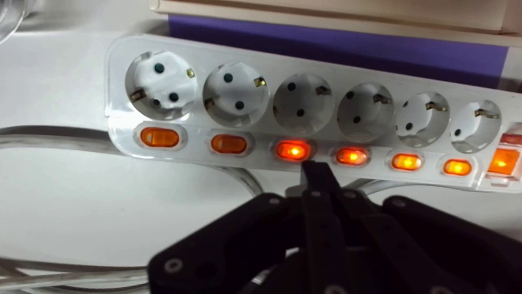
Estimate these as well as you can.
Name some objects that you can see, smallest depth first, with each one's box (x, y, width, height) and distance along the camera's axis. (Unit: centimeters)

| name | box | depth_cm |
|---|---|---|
| white power strip | [106, 35, 416, 158] | 19.0 |
| gray cable | [0, 126, 263, 168] | 19.7 |
| gray cable | [352, 180, 131, 16] | 24.5 |
| gray cable | [343, 178, 32, 11] | 25.5 |

